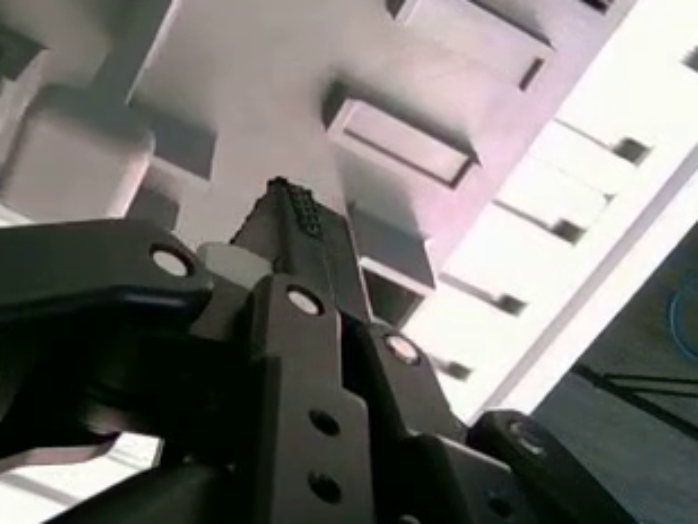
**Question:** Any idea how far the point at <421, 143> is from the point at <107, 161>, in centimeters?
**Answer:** approx. 16.7 cm

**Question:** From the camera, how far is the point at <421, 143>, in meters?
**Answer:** approx. 0.338 m

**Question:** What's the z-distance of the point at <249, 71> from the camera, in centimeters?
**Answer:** approx. 32.8 cm

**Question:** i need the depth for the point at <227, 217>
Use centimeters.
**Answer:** approx. 35.6 cm

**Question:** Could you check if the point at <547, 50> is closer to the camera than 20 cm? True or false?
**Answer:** false

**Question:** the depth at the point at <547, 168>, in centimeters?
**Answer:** approx. 36.5 cm

